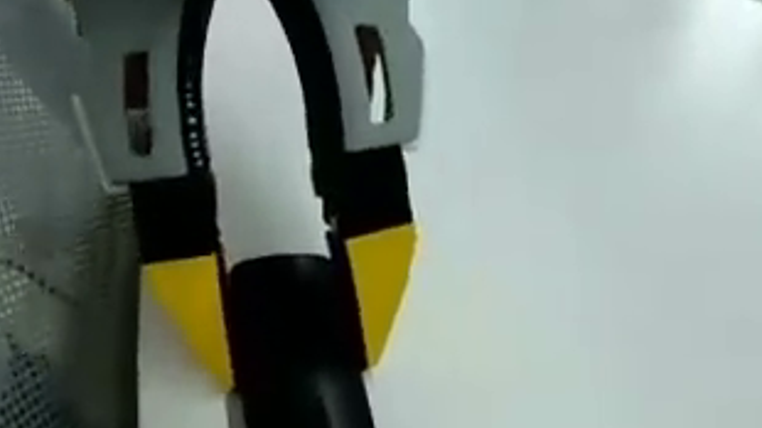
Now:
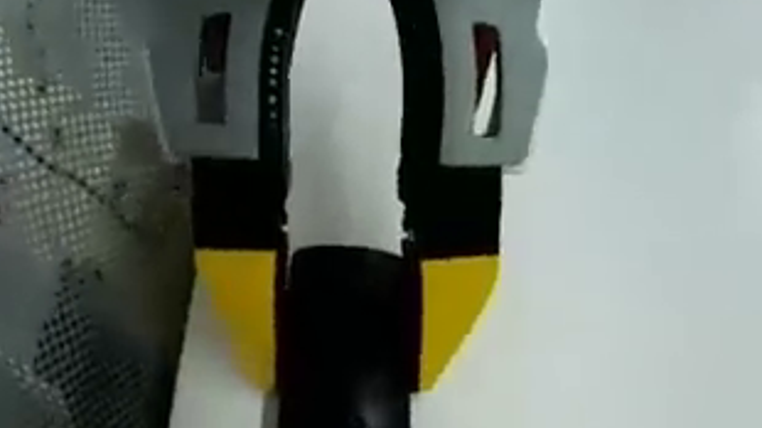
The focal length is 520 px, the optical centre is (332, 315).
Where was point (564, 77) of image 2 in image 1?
[450, 76]
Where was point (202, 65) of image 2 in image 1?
[127, 101]
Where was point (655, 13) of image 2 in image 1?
[528, 4]
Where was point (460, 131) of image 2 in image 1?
[359, 122]
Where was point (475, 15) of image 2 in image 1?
[355, 20]
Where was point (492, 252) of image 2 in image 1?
[407, 220]
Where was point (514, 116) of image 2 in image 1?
[404, 100]
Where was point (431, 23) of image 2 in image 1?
[318, 33]
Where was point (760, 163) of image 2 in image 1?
[651, 114]
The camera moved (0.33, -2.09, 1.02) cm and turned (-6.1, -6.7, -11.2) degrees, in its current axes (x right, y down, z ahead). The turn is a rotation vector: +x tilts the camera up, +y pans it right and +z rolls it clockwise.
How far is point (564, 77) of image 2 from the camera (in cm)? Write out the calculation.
Same point in image 1: (450, 76)
Lens distortion: too large to triangulate
Depth ≈ 23.9 cm
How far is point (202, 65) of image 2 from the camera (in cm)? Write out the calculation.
Same point in image 1: (127, 101)
Lens distortion: too large to triangulate
Depth ≈ 10.7 cm
